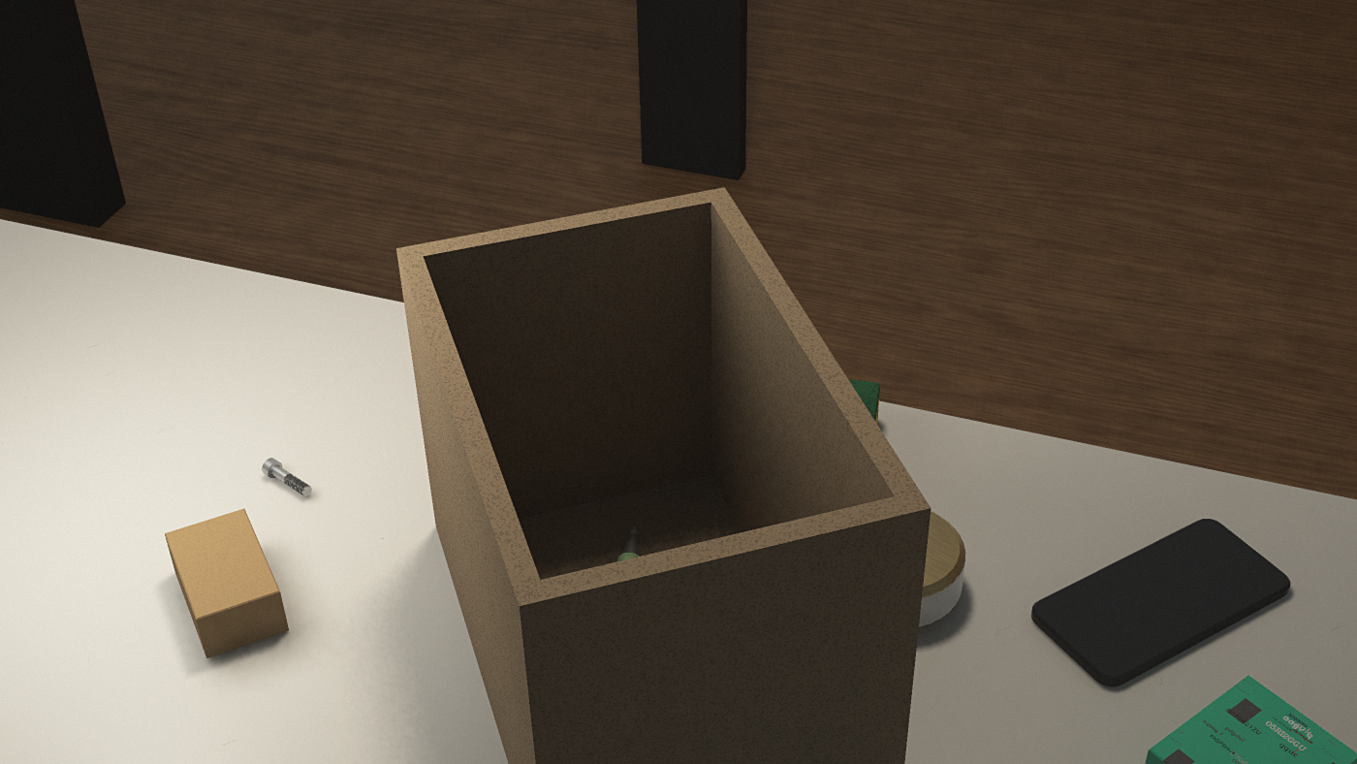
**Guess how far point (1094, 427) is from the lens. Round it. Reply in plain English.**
The camera is 249 cm from point (1094, 427).

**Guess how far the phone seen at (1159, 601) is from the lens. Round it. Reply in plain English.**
The camera is 105 cm from the phone seen at (1159, 601).

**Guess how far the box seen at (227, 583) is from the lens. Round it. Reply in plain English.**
The camera is 104 cm from the box seen at (227, 583).

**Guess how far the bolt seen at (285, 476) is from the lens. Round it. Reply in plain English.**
The camera is 116 cm from the bolt seen at (285, 476).

